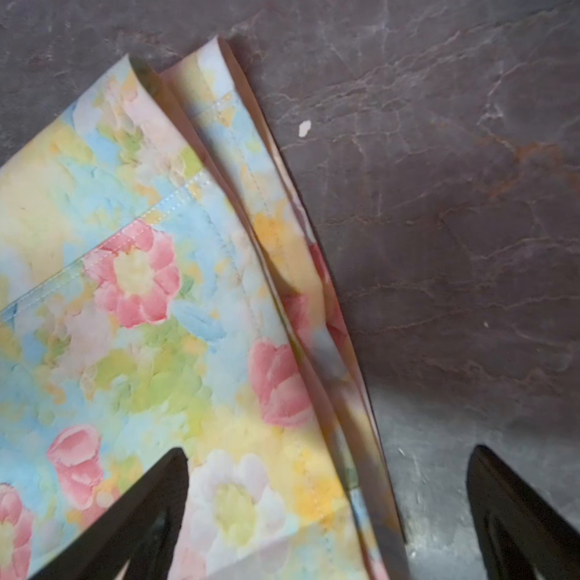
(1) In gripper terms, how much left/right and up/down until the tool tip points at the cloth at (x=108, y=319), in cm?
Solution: left 9.9, up 0.4
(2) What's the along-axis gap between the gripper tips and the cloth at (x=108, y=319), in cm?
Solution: 6.9
